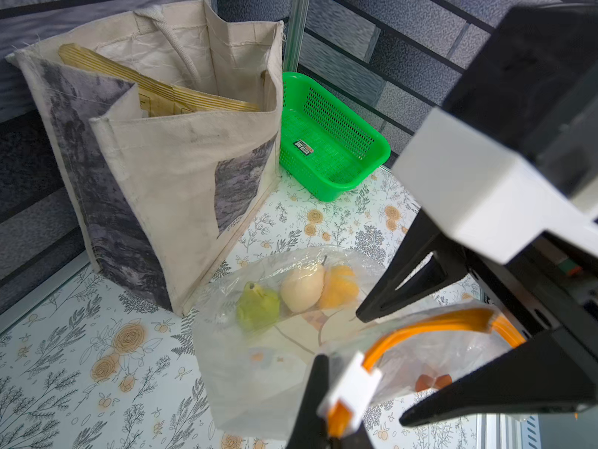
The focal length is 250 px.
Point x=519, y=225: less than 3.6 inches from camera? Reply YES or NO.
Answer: YES
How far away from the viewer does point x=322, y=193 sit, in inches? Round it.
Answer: 23 inches
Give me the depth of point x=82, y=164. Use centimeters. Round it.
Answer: 31 centimeters
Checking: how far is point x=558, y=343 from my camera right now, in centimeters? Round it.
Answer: 9 centimeters
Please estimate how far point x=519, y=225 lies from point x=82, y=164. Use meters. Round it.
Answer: 0.40 meters
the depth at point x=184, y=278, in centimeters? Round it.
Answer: 40 centimeters
